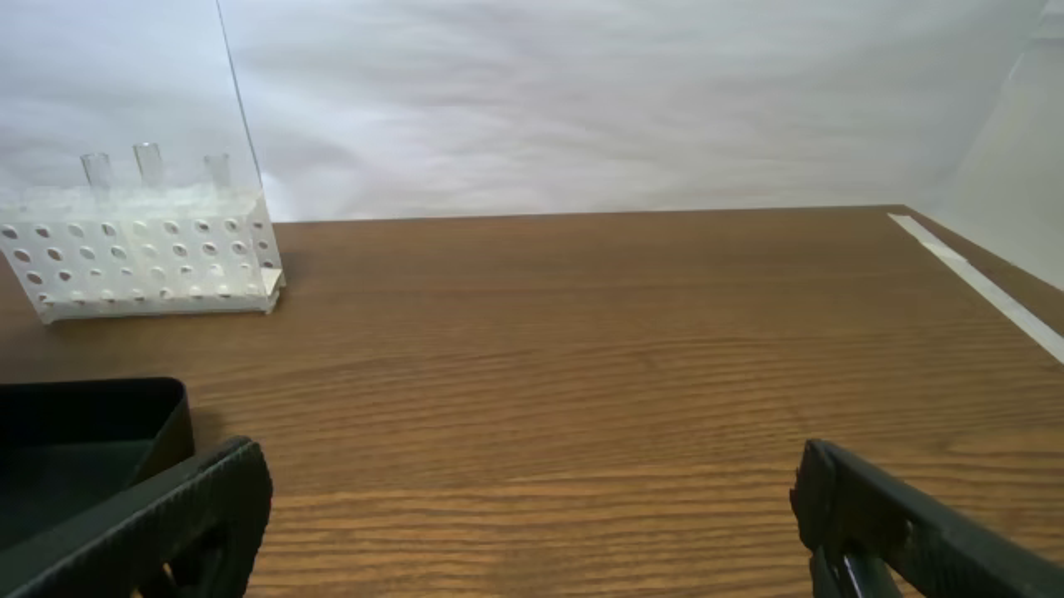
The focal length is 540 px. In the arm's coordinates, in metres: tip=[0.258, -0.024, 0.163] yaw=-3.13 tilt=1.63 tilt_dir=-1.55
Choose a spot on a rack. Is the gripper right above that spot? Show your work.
Rack: pixel (142, 253)
Going straight down, the gripper lands: below the image
Error right in the image ≈ -0.319 m
Error up in the image ≈ 0.283 m
Image right, in the arm's axes = (cos(yaw), sin(yaw)) = (cos(-3.13), sin(-3.13)) = (-1.000, -0.012)
Image up, in the arm's axes = (-sin(yaw), cos(yaw)) = (0.012, -1.000)
Move = error right * image right + error up * image up = -0.319 * (-1.000, -0.012) + 0.283 * (0.012, -1.000) = (0.322, -0.279) m
Target = tip + move = (0.258, -0.024) + (0.322, -0.279) = (0.580, -0.303) m
Distance to move = sqrt(0.322^2 + (-0.279)^2) = 0.426 m
Lined up (within 0.02 m)? 0.426 >= 0.02, so no
